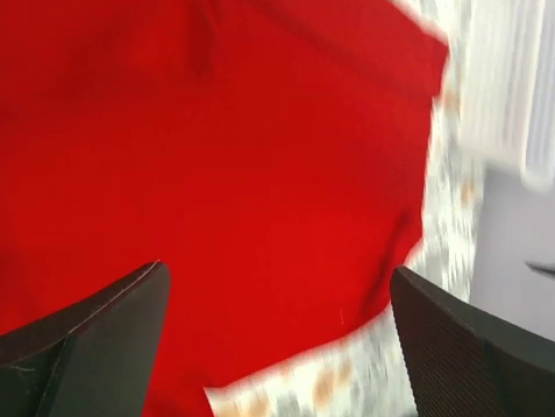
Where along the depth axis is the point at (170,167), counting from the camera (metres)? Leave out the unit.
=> 0.286
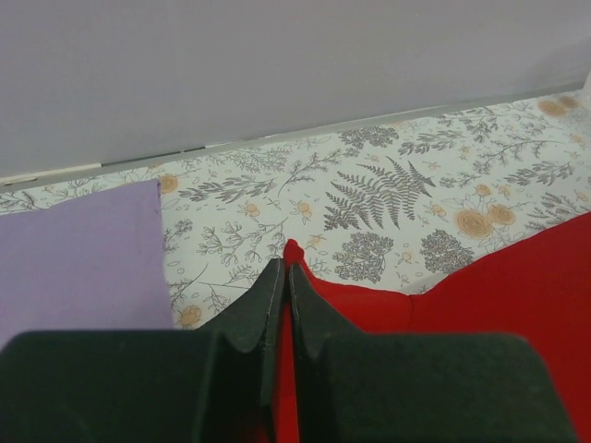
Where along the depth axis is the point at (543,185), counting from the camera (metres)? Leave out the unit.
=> 0.450
